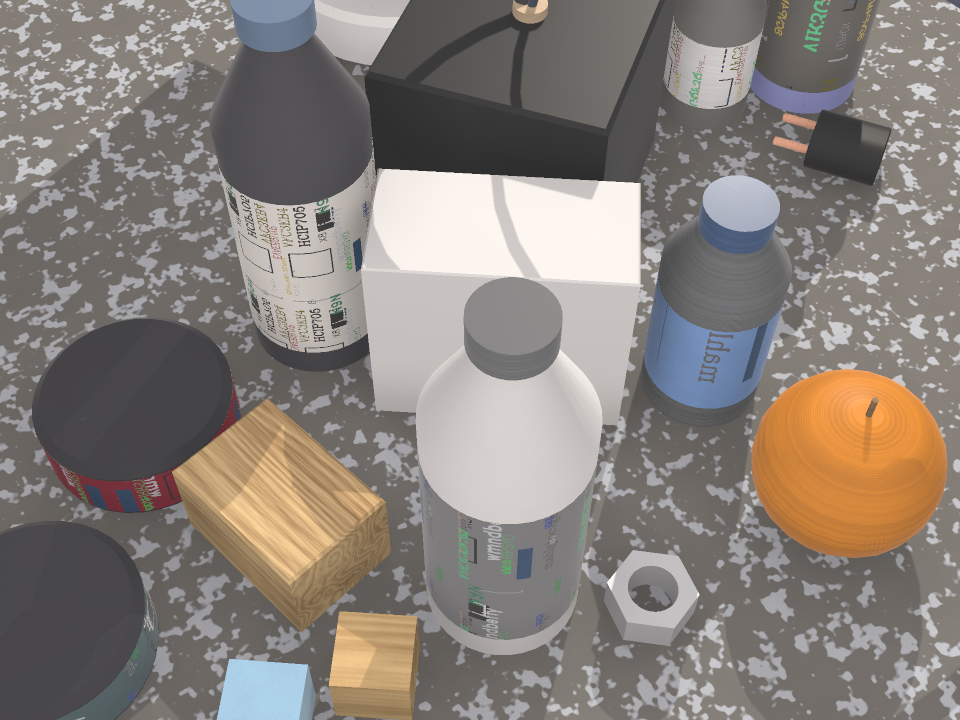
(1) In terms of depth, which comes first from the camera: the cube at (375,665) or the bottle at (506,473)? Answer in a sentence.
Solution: Of the cube at (375,665) and the bottle at (506,473), nearest the camera position is the bottle.
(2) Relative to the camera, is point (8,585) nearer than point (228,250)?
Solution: Yes
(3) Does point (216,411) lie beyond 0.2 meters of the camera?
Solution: Yes
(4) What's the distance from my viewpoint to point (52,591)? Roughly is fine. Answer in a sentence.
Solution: As far as I can tell, point (52,591) is 0.49 meters from the camera.
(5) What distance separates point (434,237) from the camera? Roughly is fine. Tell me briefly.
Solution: Point (434,237) is at a depth of 0.51 meters.
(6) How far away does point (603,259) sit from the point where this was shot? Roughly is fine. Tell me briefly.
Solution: The z-distance from the camera to point (603,259) is 0.51 meters.
